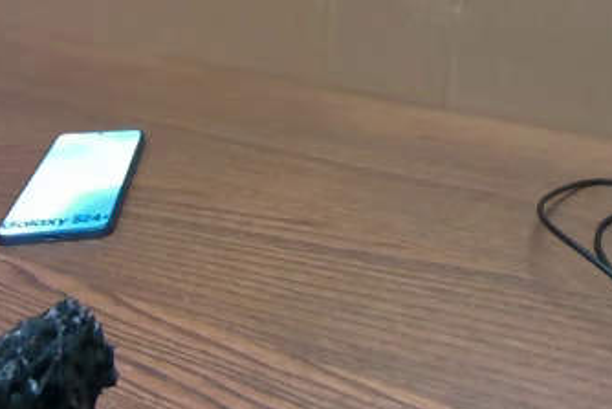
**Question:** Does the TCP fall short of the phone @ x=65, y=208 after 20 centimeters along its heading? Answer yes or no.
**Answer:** yes

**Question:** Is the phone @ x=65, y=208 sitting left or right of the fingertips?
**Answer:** Easy: left.

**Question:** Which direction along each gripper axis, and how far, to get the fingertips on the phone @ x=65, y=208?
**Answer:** Shift 24.5 centimeters to the left, 16.8 centimeters down and 29.5 centimeters forward.

